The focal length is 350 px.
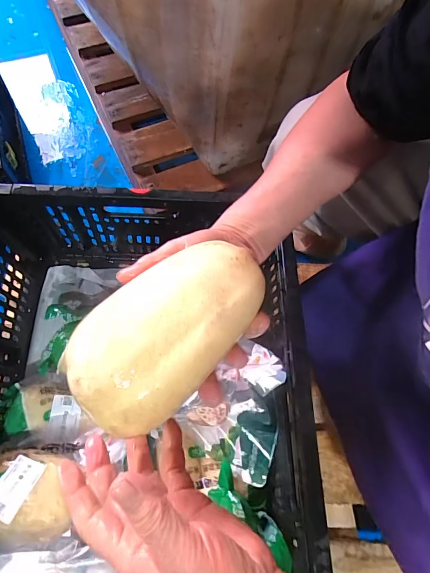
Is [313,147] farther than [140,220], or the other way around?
[140,220]

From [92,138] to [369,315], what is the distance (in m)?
0.824

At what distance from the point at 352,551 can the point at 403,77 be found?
62.2 centimetres

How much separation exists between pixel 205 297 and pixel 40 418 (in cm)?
36.8

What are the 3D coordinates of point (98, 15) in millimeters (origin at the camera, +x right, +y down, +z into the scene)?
(-216, -505, 558)

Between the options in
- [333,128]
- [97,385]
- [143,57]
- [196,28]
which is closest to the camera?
[97,385]

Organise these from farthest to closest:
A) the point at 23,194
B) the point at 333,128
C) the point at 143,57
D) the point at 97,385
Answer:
the point at 143,57
the point at 23,194
the point at 333,128
the point at 97,385

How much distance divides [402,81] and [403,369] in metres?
0.353

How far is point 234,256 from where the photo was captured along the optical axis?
0.265 meters

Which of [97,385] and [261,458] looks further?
[261,458]

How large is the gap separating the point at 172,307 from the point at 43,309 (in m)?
0.433

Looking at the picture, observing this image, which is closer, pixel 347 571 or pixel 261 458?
pixel 261 458

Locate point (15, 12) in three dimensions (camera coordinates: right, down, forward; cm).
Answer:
(-74.2, -102.1, 107.8)

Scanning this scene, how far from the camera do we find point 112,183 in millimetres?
863

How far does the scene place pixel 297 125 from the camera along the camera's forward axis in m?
0.350

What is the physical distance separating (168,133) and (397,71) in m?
0.624

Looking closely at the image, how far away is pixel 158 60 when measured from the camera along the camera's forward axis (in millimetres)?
547

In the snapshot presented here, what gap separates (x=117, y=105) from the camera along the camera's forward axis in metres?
0.795

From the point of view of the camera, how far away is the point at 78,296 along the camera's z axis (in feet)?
1.968

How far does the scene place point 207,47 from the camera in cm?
47.2

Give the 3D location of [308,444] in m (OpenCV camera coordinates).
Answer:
(0.088, 0.152, 0.386)

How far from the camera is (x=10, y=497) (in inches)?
15.55

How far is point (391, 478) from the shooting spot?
0.418 metres
